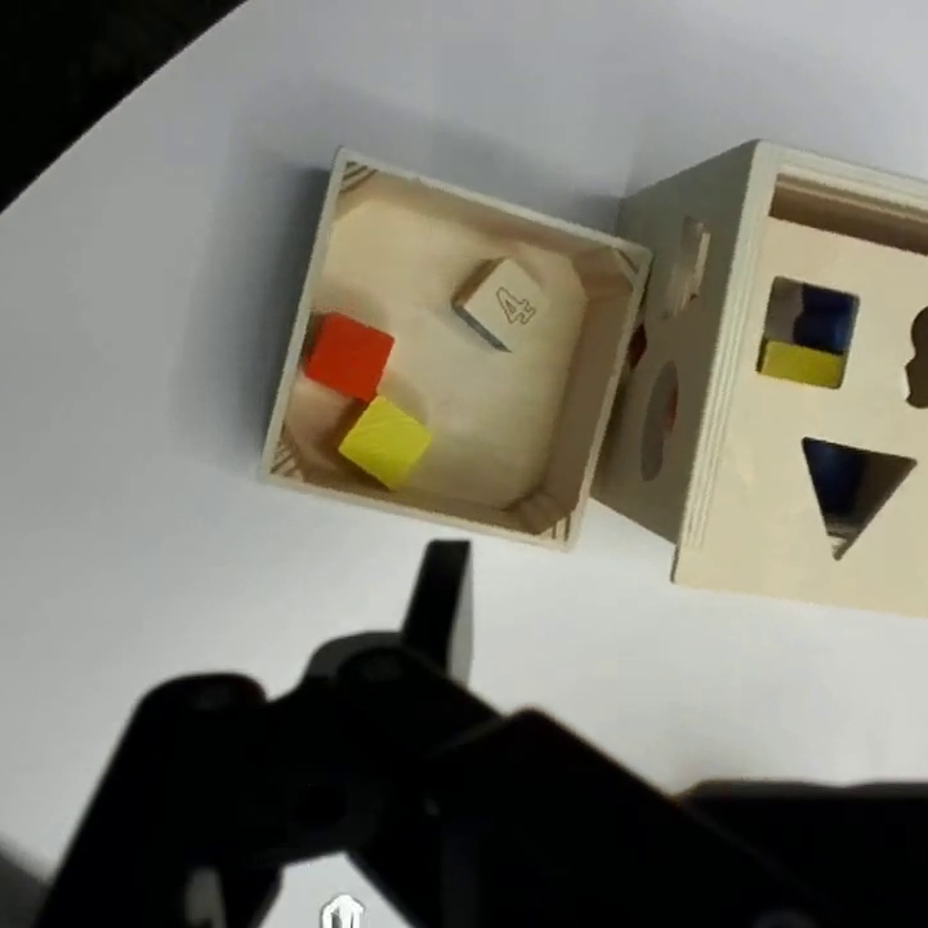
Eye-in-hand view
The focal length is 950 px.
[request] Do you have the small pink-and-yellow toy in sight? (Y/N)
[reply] N
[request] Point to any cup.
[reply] Not in frame
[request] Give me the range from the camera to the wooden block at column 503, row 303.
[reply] Approximately 41.2 cm
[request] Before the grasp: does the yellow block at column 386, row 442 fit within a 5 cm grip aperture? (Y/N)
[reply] Y
